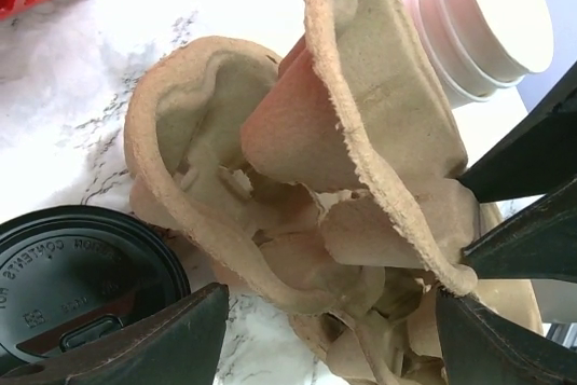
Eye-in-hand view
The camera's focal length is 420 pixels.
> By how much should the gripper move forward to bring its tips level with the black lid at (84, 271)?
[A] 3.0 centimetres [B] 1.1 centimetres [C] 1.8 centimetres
A
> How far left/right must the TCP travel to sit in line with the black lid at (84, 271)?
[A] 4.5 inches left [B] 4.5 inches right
A
